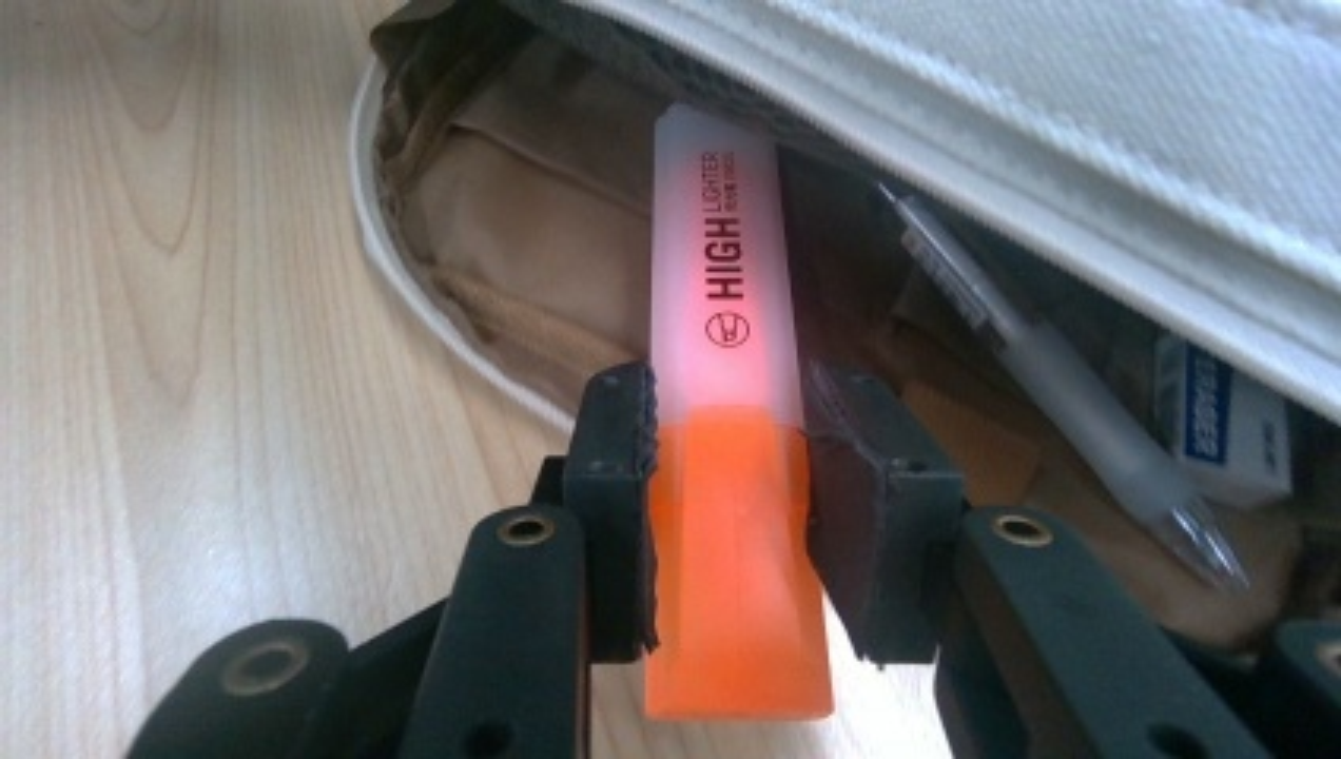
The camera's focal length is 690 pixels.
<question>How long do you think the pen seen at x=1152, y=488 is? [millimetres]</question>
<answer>99mm</answer>
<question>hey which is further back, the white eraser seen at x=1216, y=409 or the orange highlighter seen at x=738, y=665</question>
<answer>the white eraser</answer>
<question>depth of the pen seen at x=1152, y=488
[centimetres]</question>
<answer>12.0cm</answer>
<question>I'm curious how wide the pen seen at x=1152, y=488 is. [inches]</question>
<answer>0.4in</answer>
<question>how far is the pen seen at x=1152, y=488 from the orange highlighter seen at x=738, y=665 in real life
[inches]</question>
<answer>3.6in</answer>
